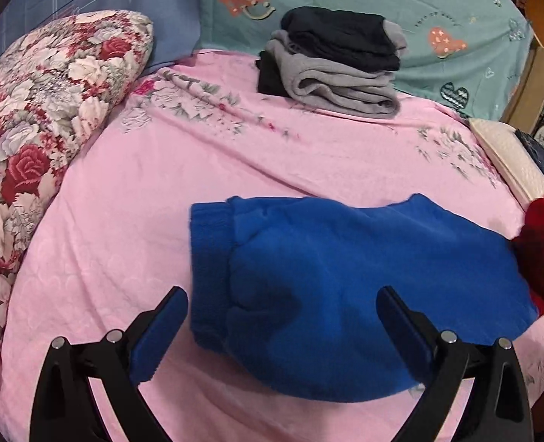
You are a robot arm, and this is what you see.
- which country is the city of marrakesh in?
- marrakesh is in morocco.
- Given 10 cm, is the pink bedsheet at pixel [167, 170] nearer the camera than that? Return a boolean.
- False
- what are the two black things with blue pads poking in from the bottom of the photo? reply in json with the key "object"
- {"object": "gripper fingers"}
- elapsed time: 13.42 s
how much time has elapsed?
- 13.42 s have elapsed.
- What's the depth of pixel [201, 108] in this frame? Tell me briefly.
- Around 33.2 cm.
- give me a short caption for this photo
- laundry time for a robot gripper.
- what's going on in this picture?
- a two-fingered black gripper is held over a bed with a pink floral sheet, where a blue cloth is spread out and other folded fabrics lie around the edges.
